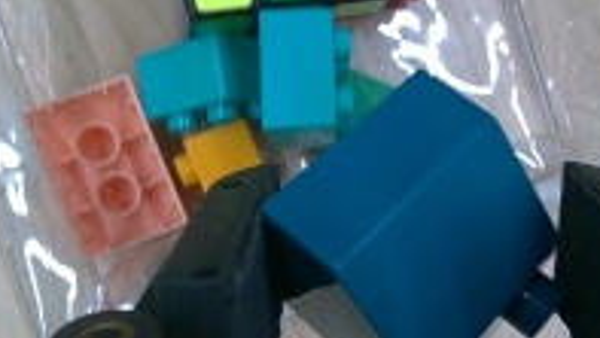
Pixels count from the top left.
I'd like the distance from the camera to the tilted blue brick at (409,223).
Options: 19.4 centimetres | 7.2 centimetres | 11.8 centimetres
7.2 centimetres
For pixel (333,214) and pixel (1,196), whose distance to the camera is larger?
Options: pixel (333,214) | pixel (1,196)
pixel (1,196)
Pixel (394,330) or pixel (522,16), farther from camera?
Options: pixel (522,16) | pixel (394,330)
pixel (522,16)
